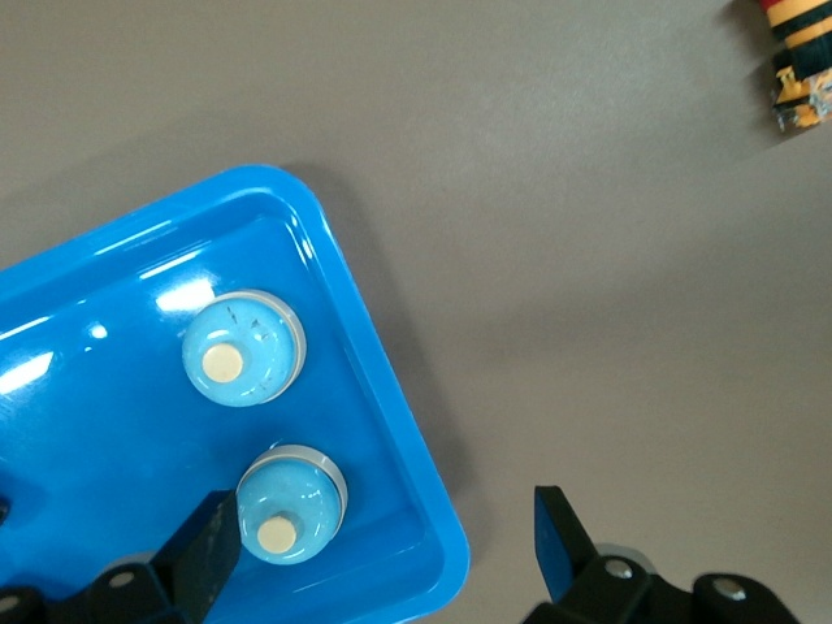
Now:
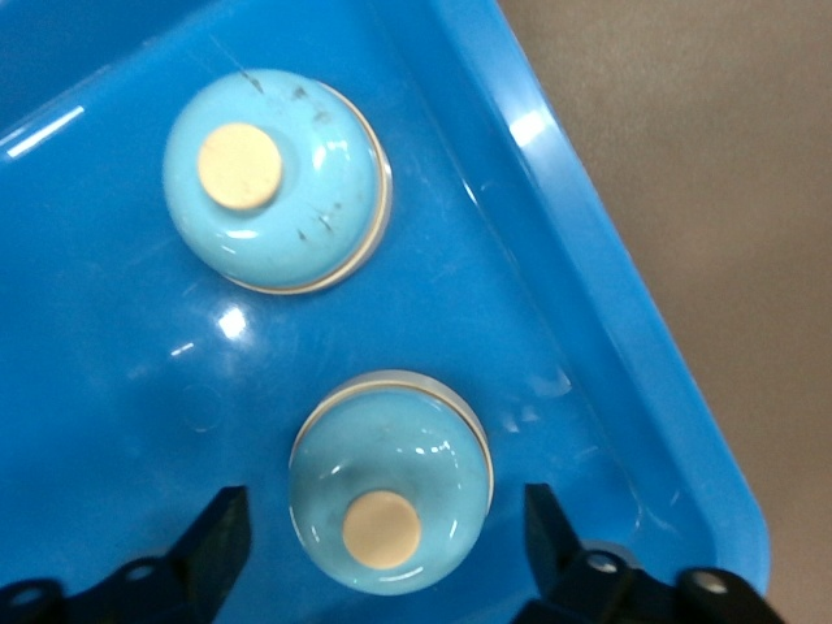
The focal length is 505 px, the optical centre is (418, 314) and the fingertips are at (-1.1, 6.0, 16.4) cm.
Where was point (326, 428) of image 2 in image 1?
[256, 479]
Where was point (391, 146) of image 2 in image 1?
[307, 328]
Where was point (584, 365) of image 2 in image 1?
[393, 457]
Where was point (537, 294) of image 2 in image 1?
[376, 415]
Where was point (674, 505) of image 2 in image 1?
[431, 533]
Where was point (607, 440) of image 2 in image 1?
[408, 494]
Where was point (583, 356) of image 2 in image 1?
[392, 453]
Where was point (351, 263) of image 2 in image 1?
[278, 394]
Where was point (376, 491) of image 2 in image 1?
[277, 514]
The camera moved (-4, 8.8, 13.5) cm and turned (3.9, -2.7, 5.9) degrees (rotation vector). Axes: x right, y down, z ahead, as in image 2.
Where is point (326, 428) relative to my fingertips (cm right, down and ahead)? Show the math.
In image 1: (256, 479)
Lens distortion: small
With the camera's turn undone = (256, 479) rotated by (-3.9, 2.7, -5.9) degrees = (298, 530)
Parallax in y = 530 − 428 = 102 px
Pixels from centre = 530 − 314 = 216 px
Depth = (focal length × move down − pixels from centre × move ahead) / parallax = (505 × 8.8 − 216 × 13.5) / 102 = (4444 − 2916) / 102 = 1528 / 102 = 15.0 cm
Right of the camera = (x − centre x) × depth / focal length = (326 − 418) × 15.0 / 505 = -2.7 cm
Down from the camera = (y − centre y) × depth / focal length = (428 − 314) × 15.0 / 505 = 3.4 cm
From the fingertips = (right, down, depth) − fingertips = (-2.7, 3.4, 15.0) − (-1.1, 6.0, 16.4) = (-1.6, -2.6, -1.4) cm
Would closing now pinch that exact spot? no
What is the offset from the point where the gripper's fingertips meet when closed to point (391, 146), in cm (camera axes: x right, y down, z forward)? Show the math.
In image 1: (307, 328)
Lens distortion: small
With the camera's turn undone = (307, 328) rotated by (-3.9, 2.7, -5.9) degrees = (335, 372)
Parallax in y = 372 − 146 = 226 px
Pixels from centre = 372 − 314 = 58 px
Depth = (focal length × move down − pixels from centre × move ahead) / parallax = (505 × 8.8 − 58 × 13.5) / 226 = (4444 − 783) / 226 = 3661 / 226 = 16.2 cm
Right of the camera = (x − centre x) × depth / focal length = (391 − 418) × 16.2 / 505 = -0.9 cm
Down from the camera = (y − centre y) × depth / focal length = (146 − 314) × 16.2 / 505 = -5.4 cm
From the fingertips = (right, down, depth) − fingertips = (-0.9, -5.4, 16.2) − (-1.1, 6.0, 16.4) = (0.2, -11.4, -0.2) cm
Would closing now pinch that exact spot? no
